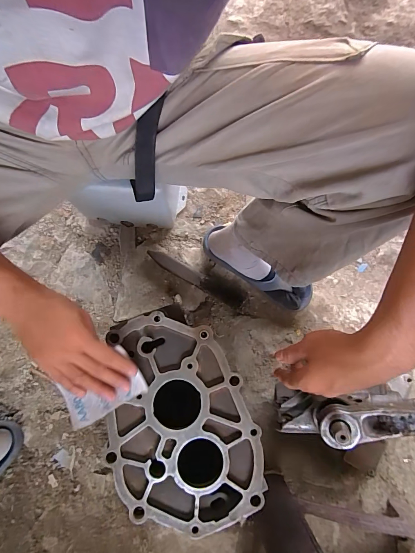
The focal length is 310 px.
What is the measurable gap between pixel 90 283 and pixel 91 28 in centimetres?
50.5

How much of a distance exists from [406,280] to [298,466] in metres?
0.550

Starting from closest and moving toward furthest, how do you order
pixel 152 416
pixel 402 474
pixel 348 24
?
1. pixel 152 416
2. pixel 402 474
3. pixel 348 24

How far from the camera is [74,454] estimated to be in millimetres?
620

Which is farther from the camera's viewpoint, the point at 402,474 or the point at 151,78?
the point at 402,474

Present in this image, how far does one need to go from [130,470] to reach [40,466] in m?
0.355

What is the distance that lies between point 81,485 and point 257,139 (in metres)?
0.691

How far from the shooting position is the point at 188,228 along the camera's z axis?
68.1 centimetres

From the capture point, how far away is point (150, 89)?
0.944 feet

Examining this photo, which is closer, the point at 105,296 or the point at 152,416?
the point at 152,416

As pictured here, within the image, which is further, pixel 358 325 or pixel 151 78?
pixel 358 325

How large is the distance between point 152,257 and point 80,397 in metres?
0.323

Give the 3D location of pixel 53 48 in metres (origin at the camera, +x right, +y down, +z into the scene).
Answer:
(-0.123, -0.182, 0.247)

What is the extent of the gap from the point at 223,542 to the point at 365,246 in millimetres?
606

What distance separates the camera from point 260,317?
2.154 feet

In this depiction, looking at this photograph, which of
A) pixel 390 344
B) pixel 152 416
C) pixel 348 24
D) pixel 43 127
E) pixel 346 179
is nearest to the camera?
pixel 390 344

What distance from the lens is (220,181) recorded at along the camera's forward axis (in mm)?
379

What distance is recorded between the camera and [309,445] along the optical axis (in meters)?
0.652

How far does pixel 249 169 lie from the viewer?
32.9cm

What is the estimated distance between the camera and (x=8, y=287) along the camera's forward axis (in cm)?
34.0

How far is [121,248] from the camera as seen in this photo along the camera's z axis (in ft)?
2.194

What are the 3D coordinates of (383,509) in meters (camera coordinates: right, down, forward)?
(0.339, 0.449, 0.596)

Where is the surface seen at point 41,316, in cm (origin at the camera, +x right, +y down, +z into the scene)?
(-19.0, 4.5, 35.4)
